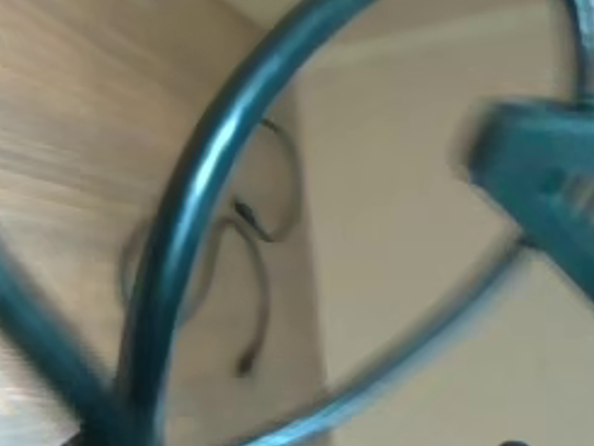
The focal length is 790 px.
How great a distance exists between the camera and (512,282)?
0.904 metres

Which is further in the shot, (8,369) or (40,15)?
(40,15)

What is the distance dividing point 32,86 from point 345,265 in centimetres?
53.1

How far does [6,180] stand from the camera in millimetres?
498

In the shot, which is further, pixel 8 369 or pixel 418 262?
pixel 418 262

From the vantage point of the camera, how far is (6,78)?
1.674 ft

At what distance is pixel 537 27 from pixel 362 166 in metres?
0.267

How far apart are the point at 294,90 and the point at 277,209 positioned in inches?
7.57

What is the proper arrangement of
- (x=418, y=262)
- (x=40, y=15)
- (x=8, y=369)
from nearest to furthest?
(x=8, y=369) < (x=40, y=15) < (x=418, y=262)

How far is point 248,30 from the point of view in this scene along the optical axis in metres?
0.898

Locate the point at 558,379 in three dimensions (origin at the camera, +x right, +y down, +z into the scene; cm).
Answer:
(29.1, 17.3, 87.2)

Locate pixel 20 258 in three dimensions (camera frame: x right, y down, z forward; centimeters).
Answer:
(-17.6, 2.2, 50.4)

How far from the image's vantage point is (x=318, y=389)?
948mm

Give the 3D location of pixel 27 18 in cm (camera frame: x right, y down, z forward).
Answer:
(-18.5, -14.1, 53.9)

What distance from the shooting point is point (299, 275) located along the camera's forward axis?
0.940m

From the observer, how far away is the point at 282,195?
926 mm

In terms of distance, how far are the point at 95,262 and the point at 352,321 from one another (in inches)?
18.30

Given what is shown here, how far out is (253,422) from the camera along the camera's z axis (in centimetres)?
77.6

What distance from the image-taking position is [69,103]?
22.45 inches

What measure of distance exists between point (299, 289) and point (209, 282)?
0.221 meters

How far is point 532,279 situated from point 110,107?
1.716ft

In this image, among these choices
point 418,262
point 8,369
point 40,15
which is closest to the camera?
point 8,369
